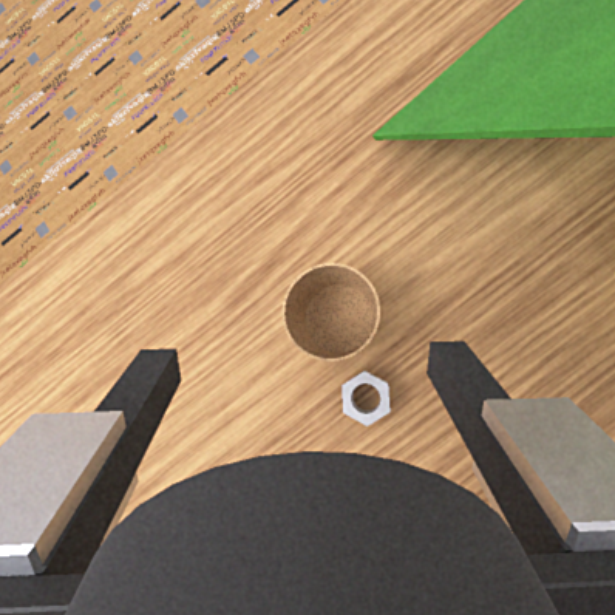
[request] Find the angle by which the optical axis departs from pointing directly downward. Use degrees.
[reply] 13
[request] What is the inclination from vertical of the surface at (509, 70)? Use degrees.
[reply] 39
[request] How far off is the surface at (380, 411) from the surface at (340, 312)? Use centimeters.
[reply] 6
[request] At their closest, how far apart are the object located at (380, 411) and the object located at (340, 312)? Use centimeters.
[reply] 1
